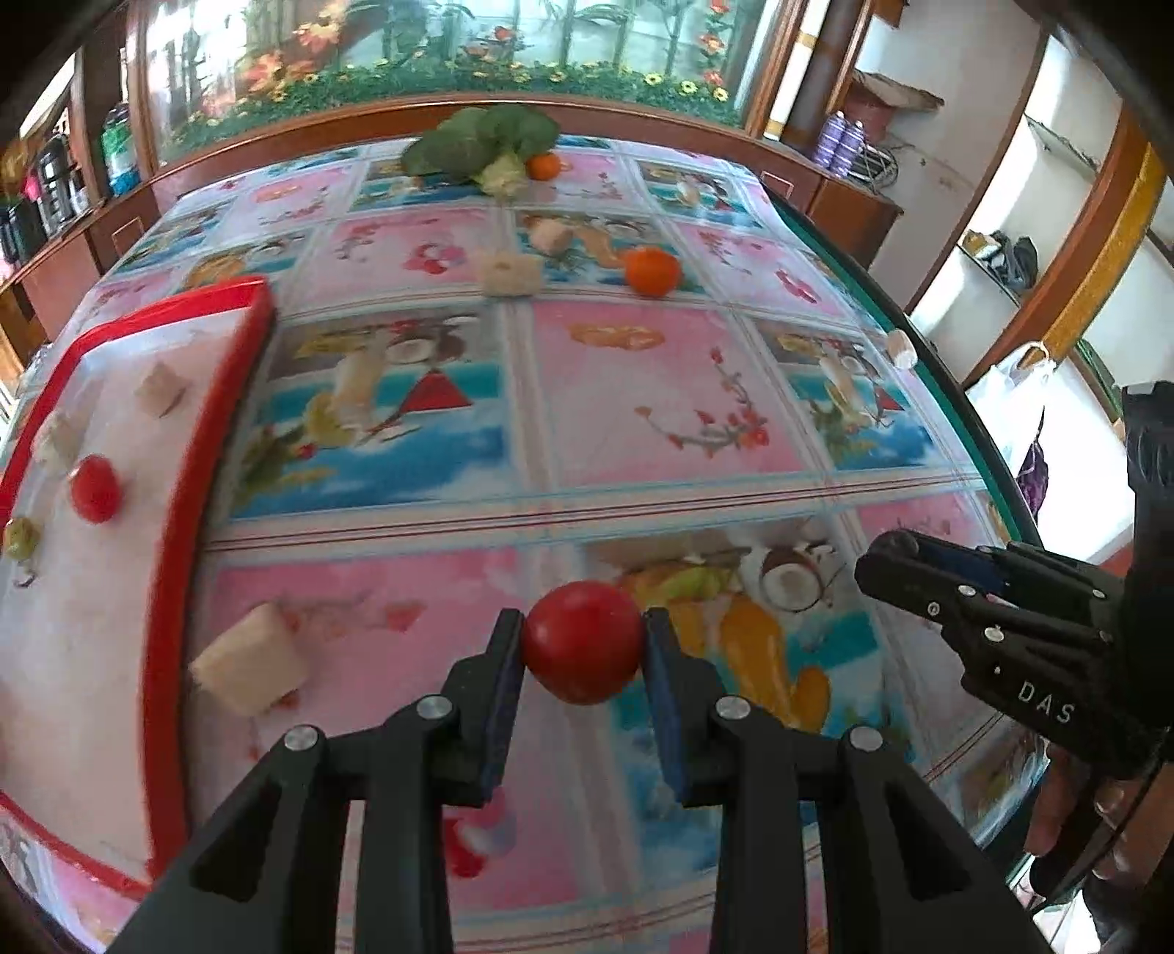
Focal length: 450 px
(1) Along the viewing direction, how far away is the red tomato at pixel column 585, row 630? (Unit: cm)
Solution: I'd estimate 10.2 cm.
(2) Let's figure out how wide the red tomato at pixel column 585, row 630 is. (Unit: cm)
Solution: Somewhere near 3.1 cm.
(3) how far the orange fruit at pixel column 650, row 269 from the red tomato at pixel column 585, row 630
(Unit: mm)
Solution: That's roughly 219 mm.
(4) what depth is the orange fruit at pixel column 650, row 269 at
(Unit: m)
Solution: Maybe 0.237 m.
